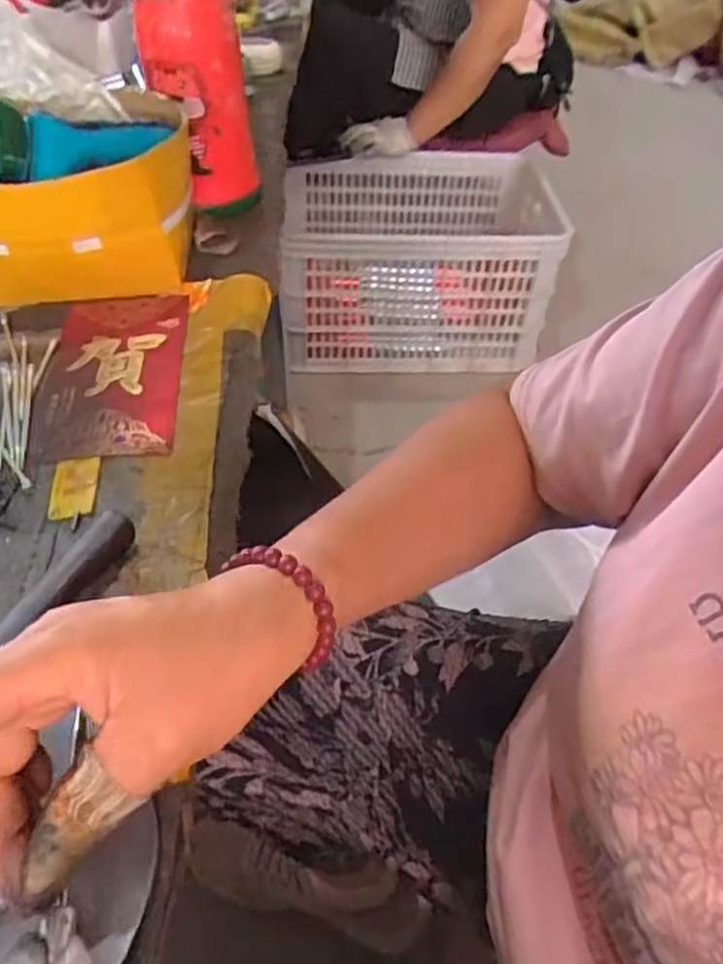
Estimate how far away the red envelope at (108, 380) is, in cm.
47.0
